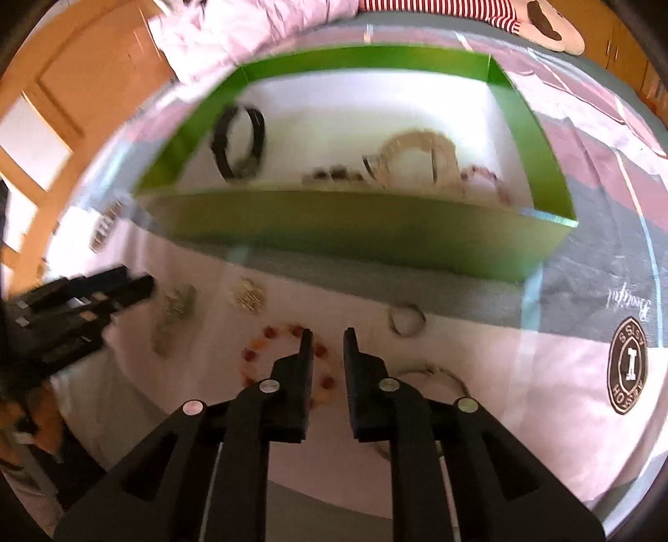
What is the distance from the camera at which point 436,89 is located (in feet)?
0.655

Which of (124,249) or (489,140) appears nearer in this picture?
(489,140)

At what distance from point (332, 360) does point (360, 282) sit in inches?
2.02

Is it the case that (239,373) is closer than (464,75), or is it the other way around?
(239,373)

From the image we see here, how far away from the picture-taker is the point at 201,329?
0.170m

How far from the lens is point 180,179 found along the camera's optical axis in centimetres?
19.2

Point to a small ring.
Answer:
(407,319)

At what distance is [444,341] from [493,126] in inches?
7.93

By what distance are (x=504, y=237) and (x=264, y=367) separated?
154mm

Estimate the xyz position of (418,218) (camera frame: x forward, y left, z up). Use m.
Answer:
(0.108, -0.039, 0.024)

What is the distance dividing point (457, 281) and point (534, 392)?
9.2 cm

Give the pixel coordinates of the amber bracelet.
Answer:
[255,352]

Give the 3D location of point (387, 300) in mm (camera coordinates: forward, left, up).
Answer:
(153, -35, -17)

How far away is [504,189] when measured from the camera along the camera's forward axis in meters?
0.160

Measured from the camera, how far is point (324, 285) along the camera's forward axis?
164 millimetres

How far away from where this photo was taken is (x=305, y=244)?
0.162m

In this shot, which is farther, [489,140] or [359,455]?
[489,140]

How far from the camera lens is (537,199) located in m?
0.112

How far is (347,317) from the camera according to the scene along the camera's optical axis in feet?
0.503
